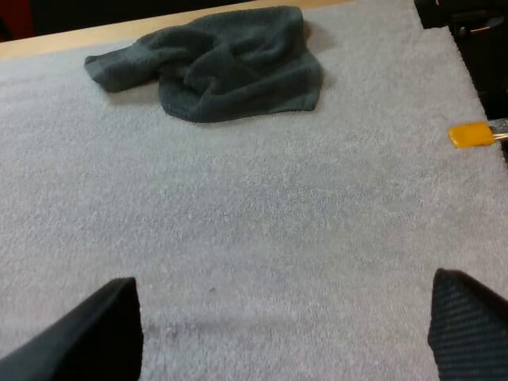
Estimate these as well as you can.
The camera sees the towel at (x=230, y=65) at a depth of 52.5cm.
Based on the photo, the length of the towel at (x=230, y=65) is estimated at 23.8cm.
